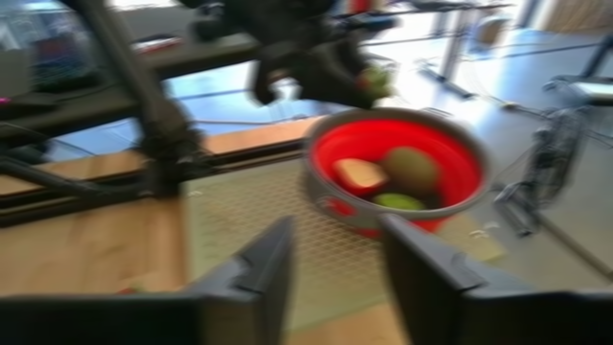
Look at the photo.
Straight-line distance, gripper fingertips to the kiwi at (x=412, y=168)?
28.1 cm.
